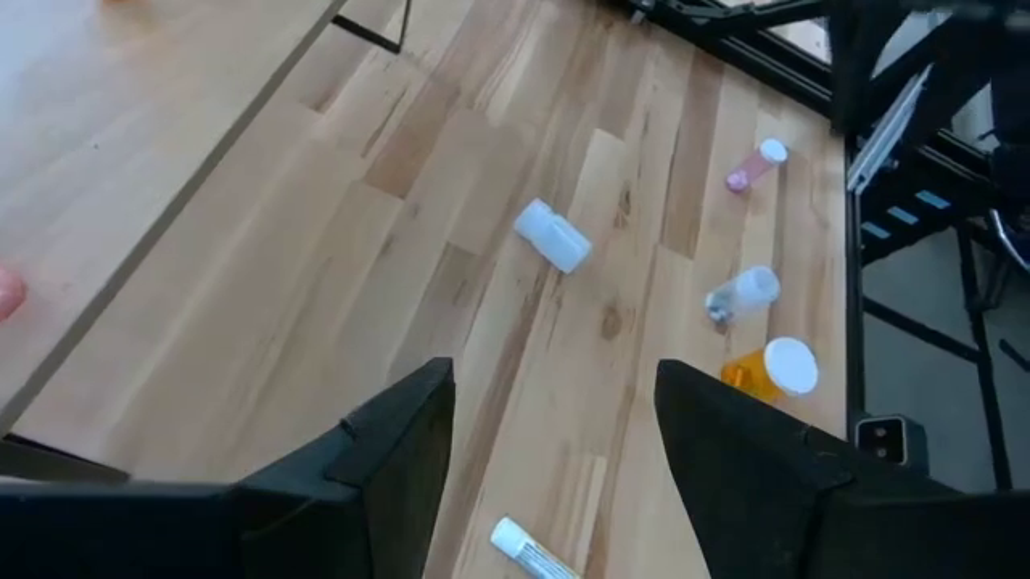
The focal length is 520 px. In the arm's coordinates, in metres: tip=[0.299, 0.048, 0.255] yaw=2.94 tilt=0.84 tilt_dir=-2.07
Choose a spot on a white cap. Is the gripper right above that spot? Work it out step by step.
White cap: at (792, 367)
Spot straight below the gripper: (408, 490)
Error right in the picture ~ 0.278 m
Error up in the picture ~ 0.090 m
Picture right, in the arm's axes = (cos(yaw), sin(yaw)) = (cos(2.94), sin(2.94)) = (-0.980, 0.200)
Picture up, in the arm's axes = (-sin(yaw), cos(yaw)) = (-0.200, -0.980)
Move = error right * picture right + error up * picture up = 0.278 * (-0.980, 0.200) + 0.090 * (-0.200, -0.980) = (-0.290, -0.033) m
New position = tip + move = (0.299, 0.048) + (-0.290, -0.033) = (0.009, 0.015) m
Length of the move = sqrt((-0.290)**2 + (-0.033)**2) = 0.292 m
Lined up (within 0.02 m)? 0.292 >= 0.02, so no
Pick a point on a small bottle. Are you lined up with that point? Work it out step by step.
Small bottle: at (749, 291)
Spot straight below the gripper: (408, 490)
Error right in the picture ~ 0.264 m
Error up in the picture ~ 0.160 m
Picture right, in the arm's axes = (cos(yaw), sin(yaw)) = (cos(2.94), sin(2.94)) = (-0.980, 0.200)
Picture up, in the arm's axes = (-sin(yaw), cos(yaw)) = (-0.200, -0.980)
Move = error right * picture right + error up * picture up = 0.264 * (-0.980, 0.200) + 0.160 * (-0.200, -0.980) = (-0.291, -0.104) m
New position = tip + move = (0.299, 0.048) + (-0.291, -0.104) = (0.008, -0.056) m
Length of the move = sqrt((-0.291)**2 + (-0.104)**2) = 0.309 m
Lined up (within 0.02 m)? 0.309 >= 0.02, so no
